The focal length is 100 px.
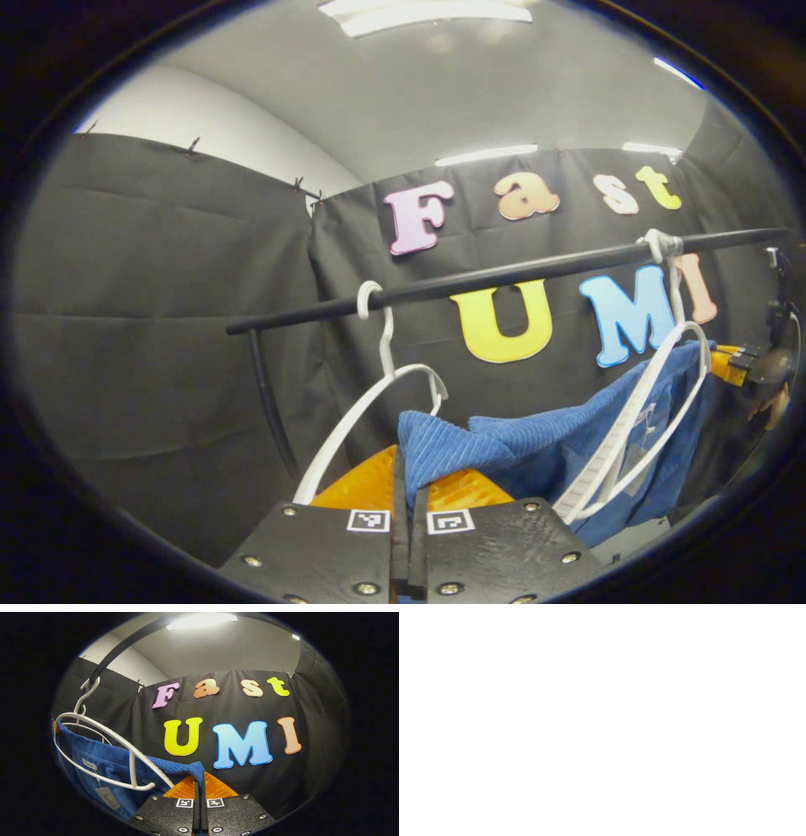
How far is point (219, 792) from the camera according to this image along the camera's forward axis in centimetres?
8.2

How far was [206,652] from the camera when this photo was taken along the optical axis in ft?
5.08

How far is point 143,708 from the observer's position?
35.40 inches

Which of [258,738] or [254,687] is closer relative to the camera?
[258,738]

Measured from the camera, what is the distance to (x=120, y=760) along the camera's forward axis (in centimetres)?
13.8

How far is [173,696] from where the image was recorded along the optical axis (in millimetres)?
856

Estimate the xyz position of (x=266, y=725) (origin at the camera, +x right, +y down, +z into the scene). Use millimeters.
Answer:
(423, -9, 535)

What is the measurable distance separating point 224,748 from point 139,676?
90.94 inches

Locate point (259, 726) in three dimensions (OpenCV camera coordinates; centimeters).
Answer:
(37.4, 0.4, 54.4)

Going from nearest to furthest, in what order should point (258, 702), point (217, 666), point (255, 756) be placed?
point (255, 756) < point (258, 702) < point (217, 666)

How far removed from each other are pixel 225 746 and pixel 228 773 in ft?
0.59

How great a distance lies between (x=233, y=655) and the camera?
5.116ft

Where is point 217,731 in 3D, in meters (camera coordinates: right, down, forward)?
(0.107, 0.033, 0.614)

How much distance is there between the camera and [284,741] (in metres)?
0.46

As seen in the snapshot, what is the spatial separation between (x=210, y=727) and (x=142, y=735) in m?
0.59

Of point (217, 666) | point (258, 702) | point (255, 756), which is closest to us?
point (255, 756)

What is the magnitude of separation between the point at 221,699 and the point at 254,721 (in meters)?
0.30

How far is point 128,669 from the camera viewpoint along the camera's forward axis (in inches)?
51.84

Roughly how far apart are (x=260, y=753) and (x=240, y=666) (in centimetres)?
236.4

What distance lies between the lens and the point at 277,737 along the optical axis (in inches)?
19.01

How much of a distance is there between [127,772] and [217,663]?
2.56 m

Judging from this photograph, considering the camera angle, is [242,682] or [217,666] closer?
[242,682]

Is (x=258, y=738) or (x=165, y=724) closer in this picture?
(x=258, y=738)
